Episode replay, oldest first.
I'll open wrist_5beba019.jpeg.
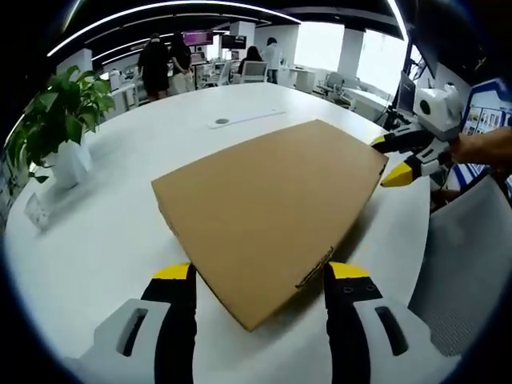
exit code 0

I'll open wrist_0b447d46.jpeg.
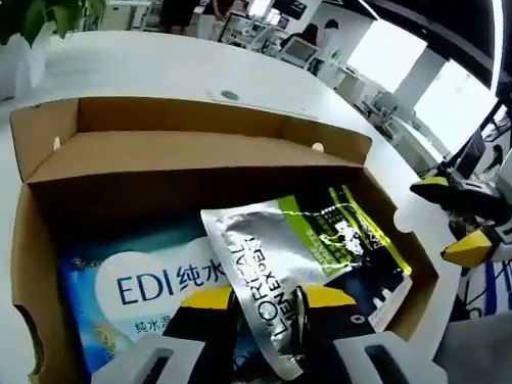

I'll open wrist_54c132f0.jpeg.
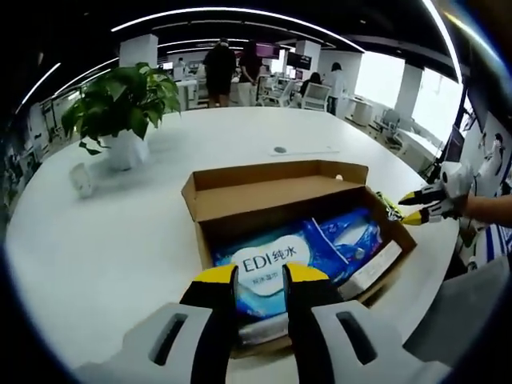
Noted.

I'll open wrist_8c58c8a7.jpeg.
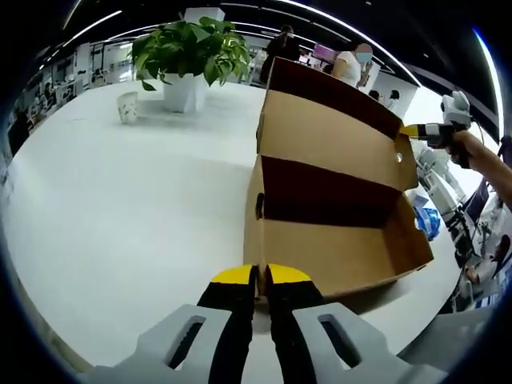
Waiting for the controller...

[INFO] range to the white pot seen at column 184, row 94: 38.8 centimeters.
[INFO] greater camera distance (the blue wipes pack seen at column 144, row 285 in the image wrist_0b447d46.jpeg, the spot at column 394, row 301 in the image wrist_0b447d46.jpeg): The spot at column 394, row 301 in the image wrist_0b447d46.jpeg.
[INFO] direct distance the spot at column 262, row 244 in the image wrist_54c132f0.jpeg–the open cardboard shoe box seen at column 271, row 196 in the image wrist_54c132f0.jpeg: 7.5 centimeters.
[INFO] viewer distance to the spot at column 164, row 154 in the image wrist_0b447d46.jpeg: 14.1 centimeters.
